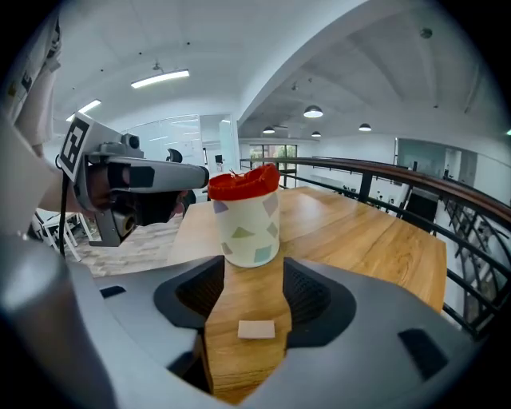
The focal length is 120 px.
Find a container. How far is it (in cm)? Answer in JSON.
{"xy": [243, 215], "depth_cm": 23.7}
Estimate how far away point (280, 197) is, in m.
0.761
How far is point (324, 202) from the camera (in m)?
0.644
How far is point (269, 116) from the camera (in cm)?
522.2
